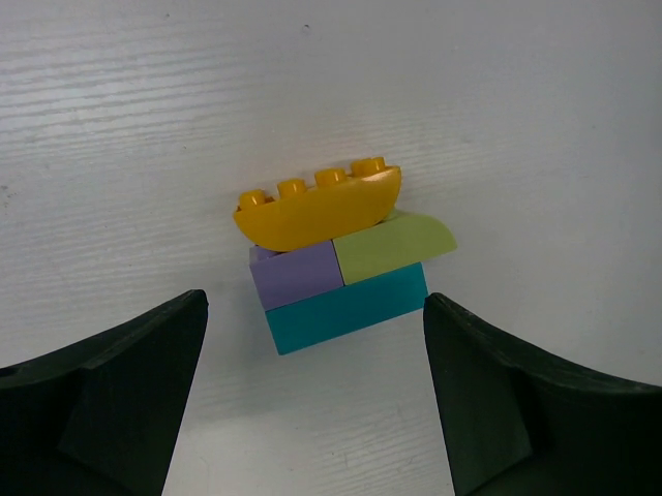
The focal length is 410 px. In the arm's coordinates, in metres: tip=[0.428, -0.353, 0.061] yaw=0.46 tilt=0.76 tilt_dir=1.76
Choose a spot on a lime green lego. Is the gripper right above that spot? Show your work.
Lime green lego: at (405, 240)
Where the gripper would land: (311, 300)
Error right in the image ≈ 0.035 m
Error up in the image ≈ 0.022 m
Image right, in the arm's axes = (cos(yaw), sin(yaw)) = (cos(0.46), sin(0.46)) = (0.896, 0.444)
Image up, in the arm's axes = (-sin(yaw), cos(yaw)) = (-0.444, 0.896)
Move = error right × image right + error up × image up = 0.035 × (0.896, 0.444) + 0.022 × (-0.444, 0.896) = (0.022, 0.035) m
New position = tip + move = (0.428, -0.353) + (0.022, 0.035) = (0.450, -0.318) m
Length of the move = √(0.022² + 0.035²) = 0.041 m
Lined up (within 0.02 m)? 0.041 ≥ 0.02, so no
